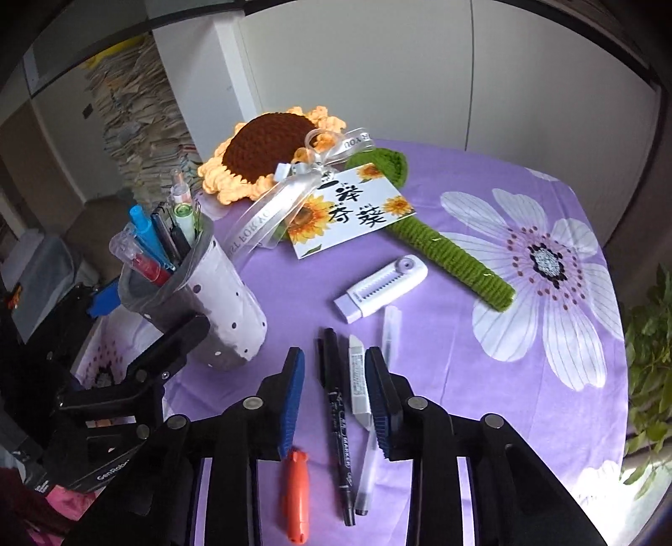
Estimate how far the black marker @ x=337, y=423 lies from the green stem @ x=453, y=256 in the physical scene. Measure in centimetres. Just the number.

15.0

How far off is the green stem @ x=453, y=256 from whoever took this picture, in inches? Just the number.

7.5

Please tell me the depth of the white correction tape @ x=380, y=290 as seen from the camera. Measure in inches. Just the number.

7.5

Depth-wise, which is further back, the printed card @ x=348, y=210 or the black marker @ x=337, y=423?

printed card

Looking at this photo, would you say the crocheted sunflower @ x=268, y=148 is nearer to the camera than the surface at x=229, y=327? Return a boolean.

False

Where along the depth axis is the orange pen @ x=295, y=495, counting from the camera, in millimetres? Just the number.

120

